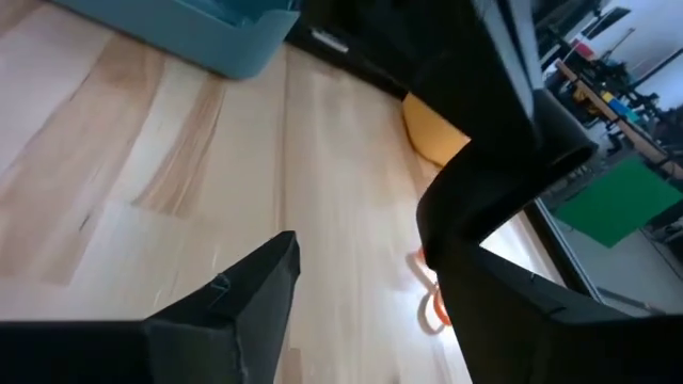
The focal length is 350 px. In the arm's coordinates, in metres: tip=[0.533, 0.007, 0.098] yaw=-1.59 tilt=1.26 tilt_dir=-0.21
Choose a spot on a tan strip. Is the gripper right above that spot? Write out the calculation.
Tan strip: at (58, 179)
Spot straight below the gripper: (255, 365)
Gap right in the image ~ -0.120 m
Gap up in the image ~ 0.064 m
Image right, in the arm's axes = (cos(yaw), sin(yaw)) = (cos(-1.59), sin(-1.59)) = (-0.019, -1.000)
Image up, in the arm's axes = (-sin(yaw), cos(yaw)) = (1.000, -0.019)
Move = gap right * image right + gap up * image up = -0.120 * (-0.019, -1.000) + 0.064 * (1.000, -0.019) = (0.066, 0.119) m
New position = tip + move = (0.533, 0.007) + (0.066, 0.119) = (0.599, 0.126) m
Length of the move = sqrt(0.066**2 + 0.119**2) = 0.136 m
Lined up (within 0.02 m)? 0.136 >= 0.02, so no
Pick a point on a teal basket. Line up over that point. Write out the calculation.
Teal basket: at (226, 33)
Spot straight below the gripper: (255, 365)
Gap right in the image ~ -0.086 m
Gap up in the image ~ 0.207 m
Image right, in the arm's axes = (cos(yaw), sin(yaw)) = (cos(-1.59), sin(-1.59)) = (-0.019, -1.000)
Image up, in the arm's axes = (-sin(yaw), cos(yaw)) = (1.000, -0.019)
Move = gap right * image right + gap up * image up = -0.086 * (-0.019, -1.000) + 0.207 * (1.000, -0.019) = (0.209, 0.082) m
New position = tip + move = (0.533, 0.007) + (0.209, 0.082) = (0.742, 0.089) m
Length of the move = sqrt(0.209**2 + 0.082**2) = 0.225 m
Lined up before moving (within 0.02 m)? 0.225 >= 0.02, so no
